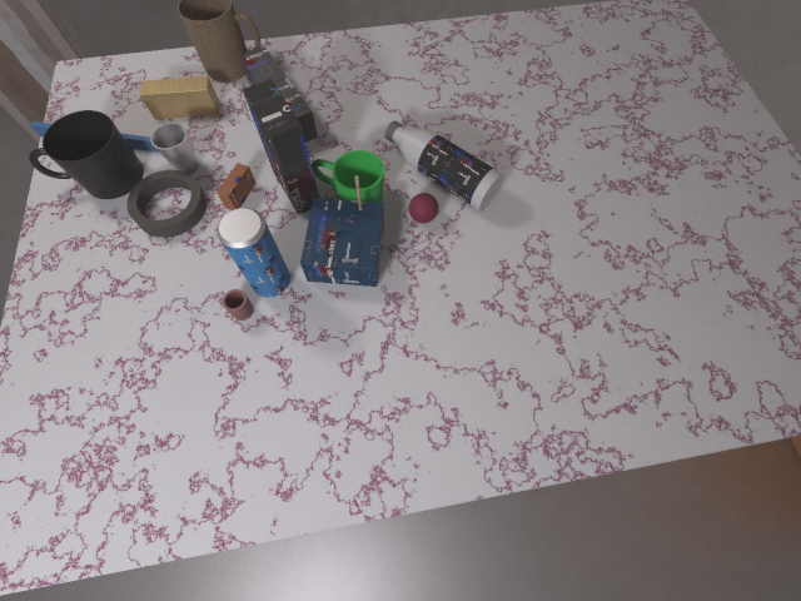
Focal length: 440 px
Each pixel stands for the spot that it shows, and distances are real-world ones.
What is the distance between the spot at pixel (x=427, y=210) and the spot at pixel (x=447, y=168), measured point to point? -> 2.8 inches
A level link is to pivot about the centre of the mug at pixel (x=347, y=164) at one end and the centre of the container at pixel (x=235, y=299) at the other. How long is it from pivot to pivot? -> 9.3 inches
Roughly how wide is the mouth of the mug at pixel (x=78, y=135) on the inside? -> 3.6 inches
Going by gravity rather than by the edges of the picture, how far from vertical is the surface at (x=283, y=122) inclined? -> 90°
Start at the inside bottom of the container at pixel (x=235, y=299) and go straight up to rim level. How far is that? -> 1.3 inches
